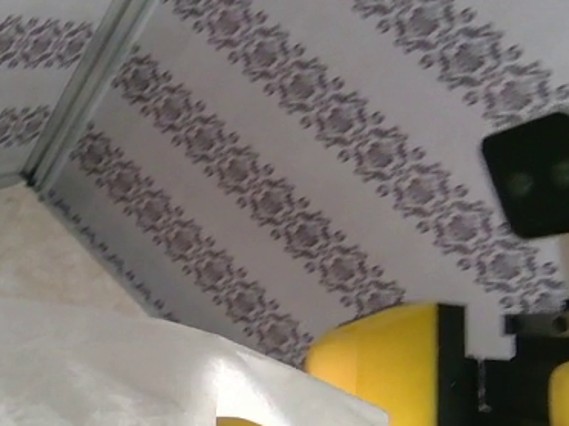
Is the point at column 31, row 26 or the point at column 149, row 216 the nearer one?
The point at column 31, row 26
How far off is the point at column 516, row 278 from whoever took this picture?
671 millimeters
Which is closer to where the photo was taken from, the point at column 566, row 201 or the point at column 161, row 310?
The point at column 566, row 201
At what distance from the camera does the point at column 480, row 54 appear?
635 millimeters
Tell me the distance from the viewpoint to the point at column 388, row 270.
717 millimeters
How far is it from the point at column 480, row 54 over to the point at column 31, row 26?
479 millimeters
